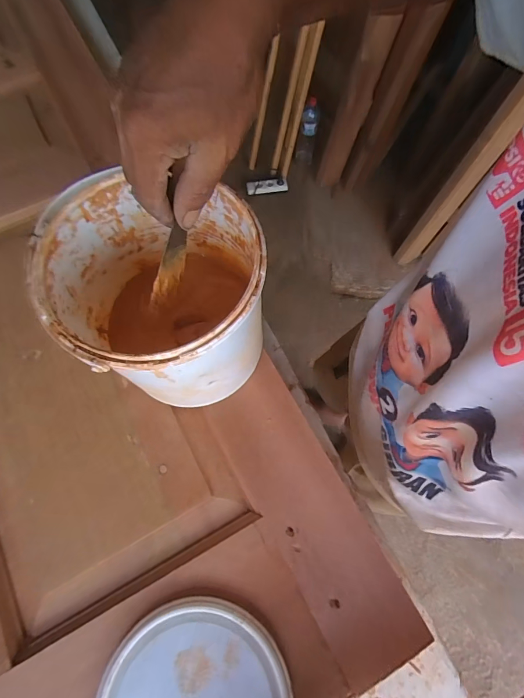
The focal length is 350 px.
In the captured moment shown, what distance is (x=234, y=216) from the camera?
31.6 centimetres

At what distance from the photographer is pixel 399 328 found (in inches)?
14.21

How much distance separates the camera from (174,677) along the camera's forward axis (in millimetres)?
324

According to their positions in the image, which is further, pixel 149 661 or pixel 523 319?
pixel 149 661

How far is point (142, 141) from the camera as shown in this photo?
19.7 centimetres

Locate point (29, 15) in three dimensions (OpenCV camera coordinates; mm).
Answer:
(-441, -633, 658)

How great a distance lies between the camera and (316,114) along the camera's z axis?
153.1 centimetres

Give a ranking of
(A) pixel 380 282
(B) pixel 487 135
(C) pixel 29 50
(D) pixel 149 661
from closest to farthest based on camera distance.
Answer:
(D) pixel 149 661
(C) pixel 29 50
(B) pixel 487 135
(A) pixel 380 282

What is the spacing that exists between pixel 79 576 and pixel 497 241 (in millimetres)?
490

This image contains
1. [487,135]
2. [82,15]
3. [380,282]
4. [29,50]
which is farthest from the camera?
[380,282]

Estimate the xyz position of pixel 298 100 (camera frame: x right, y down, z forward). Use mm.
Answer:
(152, -1043, 1452)

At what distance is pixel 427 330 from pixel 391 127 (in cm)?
151.9

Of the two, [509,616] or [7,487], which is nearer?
[7,487]

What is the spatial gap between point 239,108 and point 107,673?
48.2 cm

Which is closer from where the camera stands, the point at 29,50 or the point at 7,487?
the point at 7,487

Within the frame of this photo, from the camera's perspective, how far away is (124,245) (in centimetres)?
36.8

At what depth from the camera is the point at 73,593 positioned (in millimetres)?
361

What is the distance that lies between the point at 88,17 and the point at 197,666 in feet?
3.666

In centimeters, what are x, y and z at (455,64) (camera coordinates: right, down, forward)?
(70.6, -103.9, 126.6)

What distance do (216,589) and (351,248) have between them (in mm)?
1488

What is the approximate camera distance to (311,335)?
54.76 inches

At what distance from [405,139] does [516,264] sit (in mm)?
1642

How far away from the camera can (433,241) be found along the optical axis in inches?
55.90
